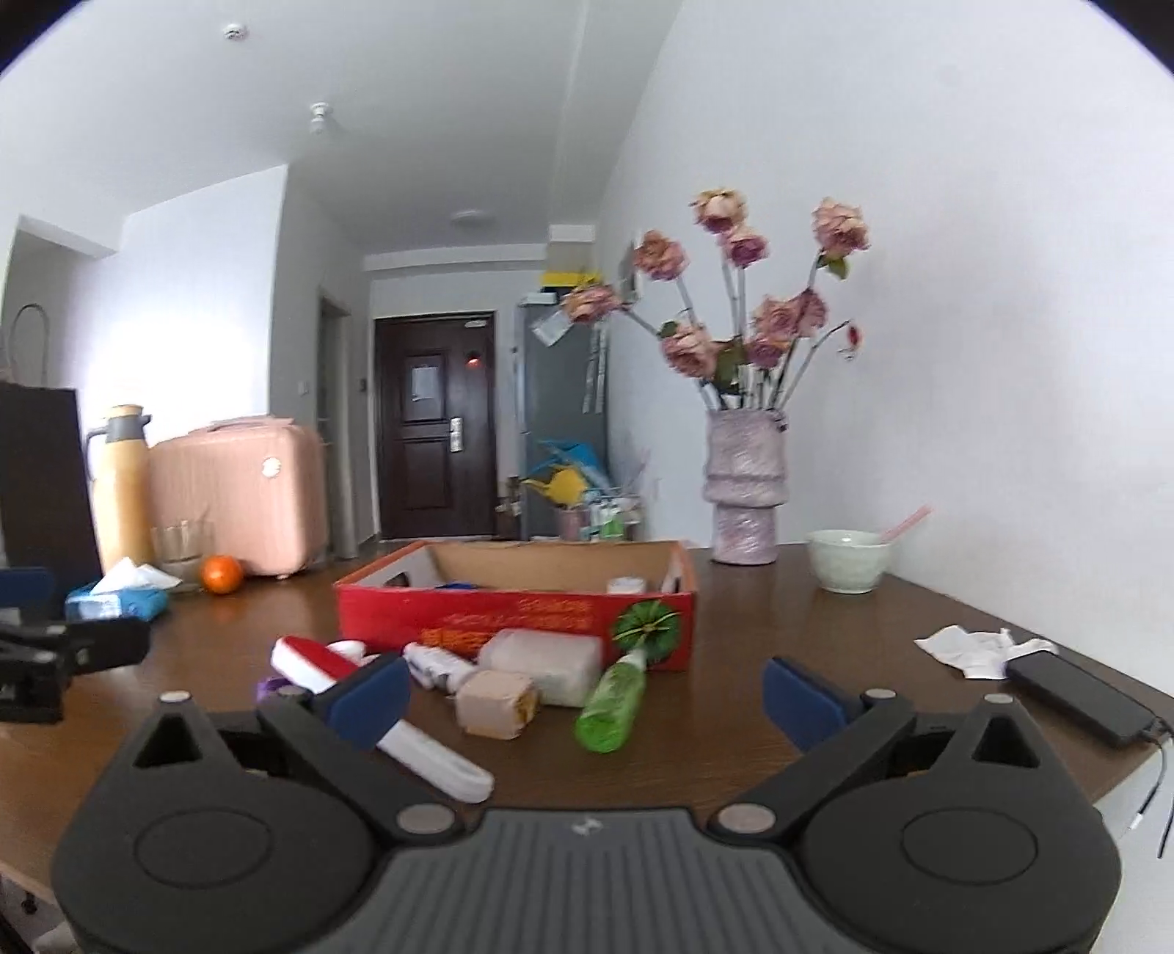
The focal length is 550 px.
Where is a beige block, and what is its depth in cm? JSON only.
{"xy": [496, 703], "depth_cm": 34.9}
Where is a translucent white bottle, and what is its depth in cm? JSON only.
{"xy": [547, 661], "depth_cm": 40.1}
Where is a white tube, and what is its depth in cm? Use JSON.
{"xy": [441, 665], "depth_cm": 41.7}
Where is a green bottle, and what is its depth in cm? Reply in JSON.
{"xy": [613, 701], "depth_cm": 34.9}
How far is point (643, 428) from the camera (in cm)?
247.9
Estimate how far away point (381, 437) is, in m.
4.86
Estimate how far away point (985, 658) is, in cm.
40.2
